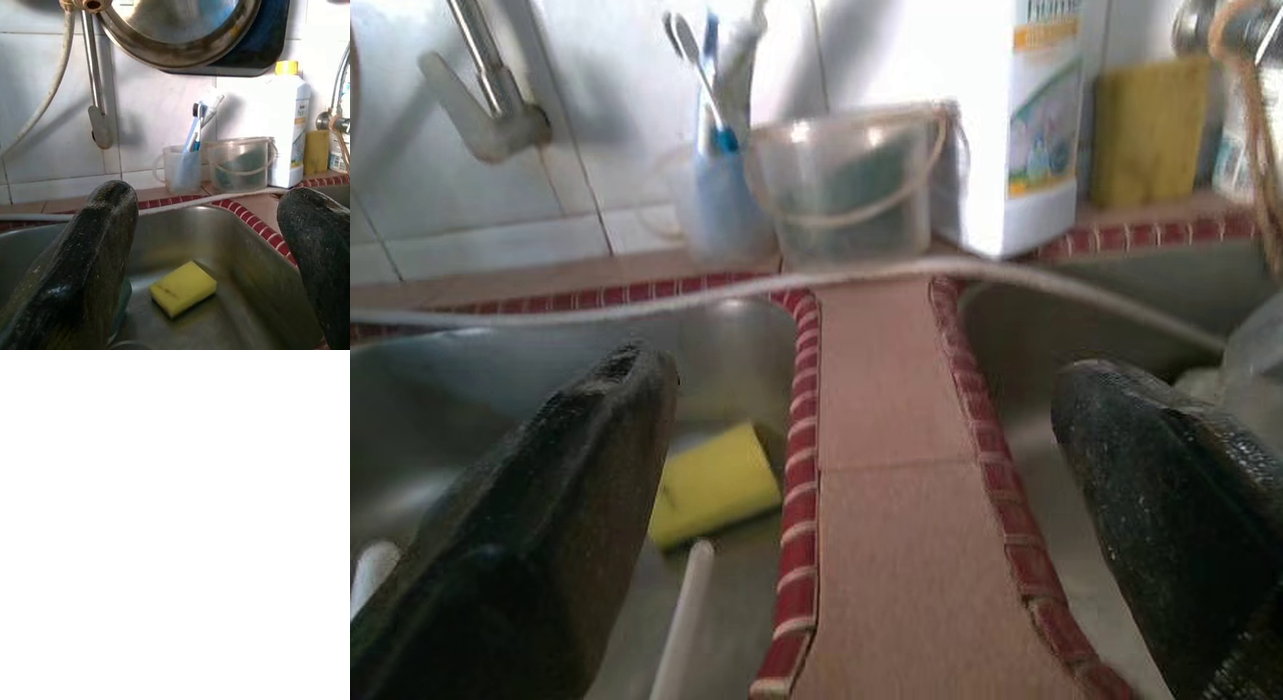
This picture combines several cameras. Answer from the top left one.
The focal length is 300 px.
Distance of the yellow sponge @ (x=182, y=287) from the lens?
0.469 m

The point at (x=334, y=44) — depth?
0.584 m

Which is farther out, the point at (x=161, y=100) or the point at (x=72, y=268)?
The point at (x=161, y=100)

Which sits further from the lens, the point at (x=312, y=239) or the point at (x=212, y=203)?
The point at (x=212, y=203)

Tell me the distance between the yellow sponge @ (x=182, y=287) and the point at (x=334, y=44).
0.563 m

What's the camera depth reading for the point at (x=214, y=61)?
0.499 m

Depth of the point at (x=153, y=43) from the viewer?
0.442 m

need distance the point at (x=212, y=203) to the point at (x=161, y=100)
0.204 m

